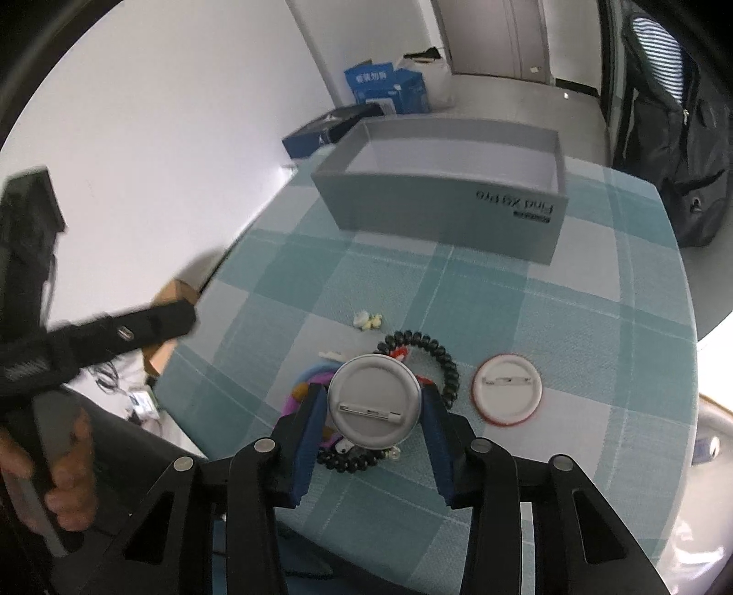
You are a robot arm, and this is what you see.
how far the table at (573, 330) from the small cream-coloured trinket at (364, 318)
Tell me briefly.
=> My estimate is 0.138 m.
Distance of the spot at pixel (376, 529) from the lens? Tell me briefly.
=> That's 0.126 m.
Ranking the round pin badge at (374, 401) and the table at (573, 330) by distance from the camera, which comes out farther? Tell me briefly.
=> The table, by depth.
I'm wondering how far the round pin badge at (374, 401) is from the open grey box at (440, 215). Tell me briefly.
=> About 0.131 m apart.
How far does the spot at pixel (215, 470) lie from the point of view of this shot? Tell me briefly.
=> Roughly 0.065 m.
